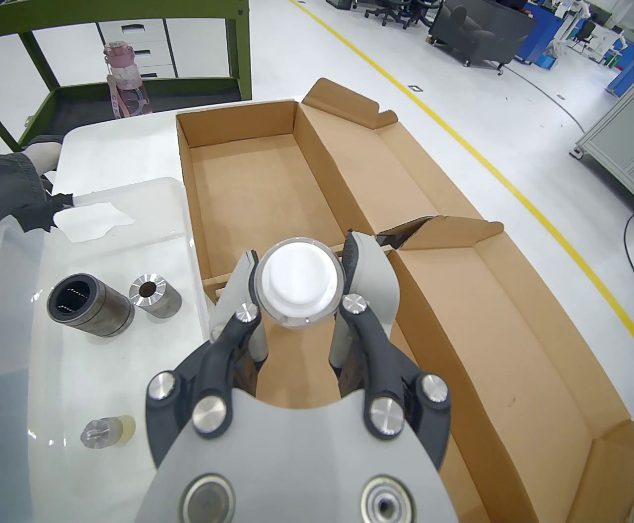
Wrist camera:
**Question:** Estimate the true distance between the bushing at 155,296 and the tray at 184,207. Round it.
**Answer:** About 4 inches

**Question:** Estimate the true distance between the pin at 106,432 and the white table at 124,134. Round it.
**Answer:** About 20 inches

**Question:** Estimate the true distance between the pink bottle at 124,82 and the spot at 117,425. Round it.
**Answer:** About 35 inches

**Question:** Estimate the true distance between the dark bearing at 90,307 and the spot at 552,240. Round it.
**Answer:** About 78 inches

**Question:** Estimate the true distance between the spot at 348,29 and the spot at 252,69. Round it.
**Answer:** About 67 inches

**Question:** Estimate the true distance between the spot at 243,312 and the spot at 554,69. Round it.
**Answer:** About 240 inches

